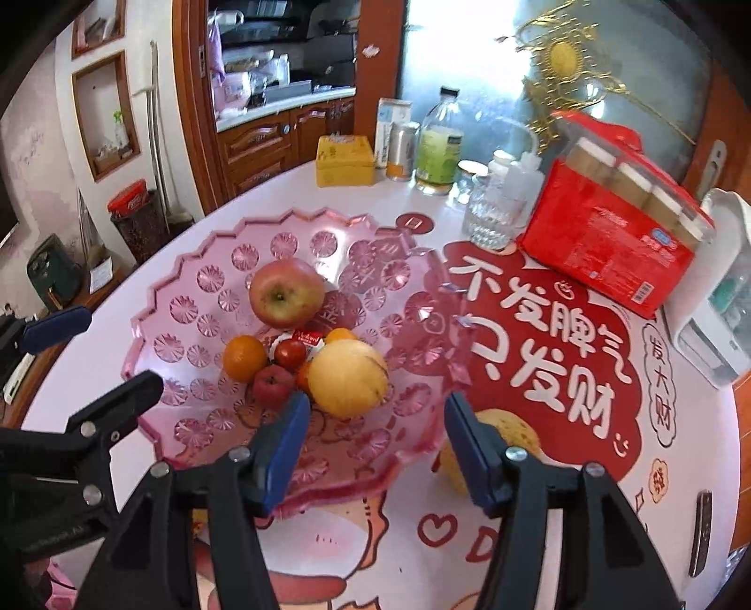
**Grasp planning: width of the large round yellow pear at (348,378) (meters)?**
Best guess: 0.054 meters.

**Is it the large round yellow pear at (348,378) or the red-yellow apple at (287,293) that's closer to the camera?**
The large round yellow pear is closer.

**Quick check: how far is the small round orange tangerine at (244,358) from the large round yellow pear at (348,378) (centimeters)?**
I get 8.9 centimeters.

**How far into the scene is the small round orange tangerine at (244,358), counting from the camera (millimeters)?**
Maybe 205 millimeters.

